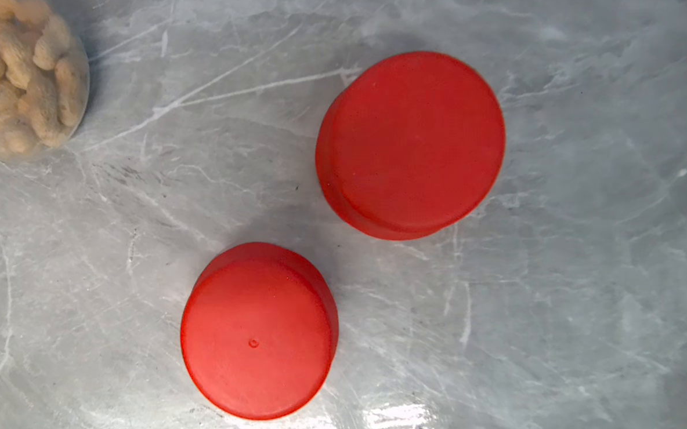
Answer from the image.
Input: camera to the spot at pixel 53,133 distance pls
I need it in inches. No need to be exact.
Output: 6
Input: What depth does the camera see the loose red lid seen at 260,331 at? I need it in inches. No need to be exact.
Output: 6
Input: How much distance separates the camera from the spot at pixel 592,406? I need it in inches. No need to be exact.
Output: 8
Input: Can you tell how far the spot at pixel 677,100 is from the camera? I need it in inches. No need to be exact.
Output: 8
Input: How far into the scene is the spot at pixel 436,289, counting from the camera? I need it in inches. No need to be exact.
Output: 8
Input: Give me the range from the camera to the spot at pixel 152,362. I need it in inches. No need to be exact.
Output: 7
